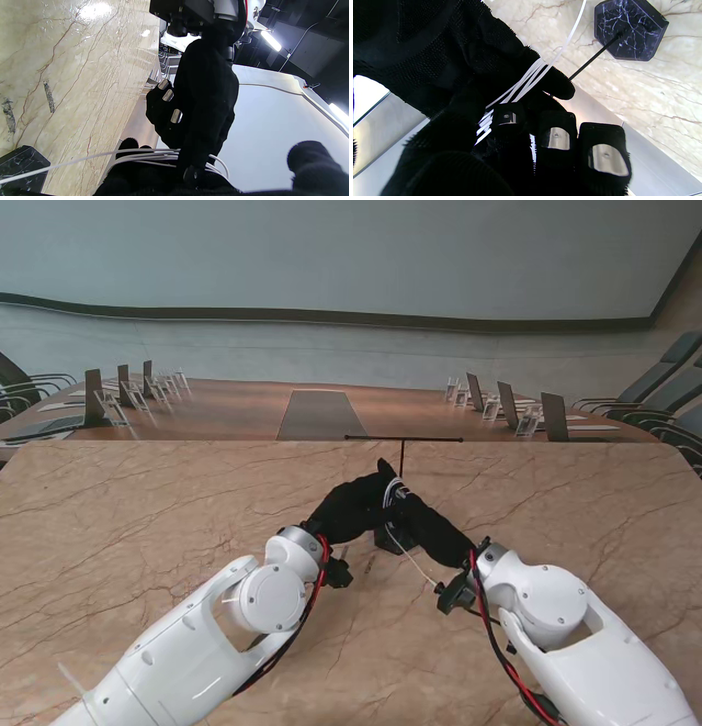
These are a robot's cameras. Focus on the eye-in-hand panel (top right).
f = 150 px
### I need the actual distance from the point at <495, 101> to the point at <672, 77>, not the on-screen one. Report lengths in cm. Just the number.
23.4

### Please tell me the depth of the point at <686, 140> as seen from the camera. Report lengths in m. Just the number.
0.250

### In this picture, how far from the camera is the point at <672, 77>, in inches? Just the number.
7.6

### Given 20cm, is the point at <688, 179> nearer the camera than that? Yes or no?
no

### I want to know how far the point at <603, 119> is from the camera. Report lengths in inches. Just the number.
17.6

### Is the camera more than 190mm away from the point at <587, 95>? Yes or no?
yes

